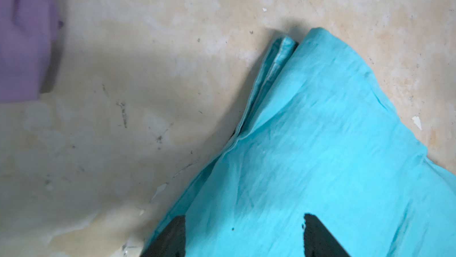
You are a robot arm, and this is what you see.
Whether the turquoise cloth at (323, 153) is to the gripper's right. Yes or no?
yes
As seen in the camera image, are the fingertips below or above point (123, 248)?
above
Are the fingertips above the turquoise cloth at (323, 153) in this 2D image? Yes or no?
no
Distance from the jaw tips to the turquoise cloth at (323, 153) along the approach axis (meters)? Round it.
0.06 meters
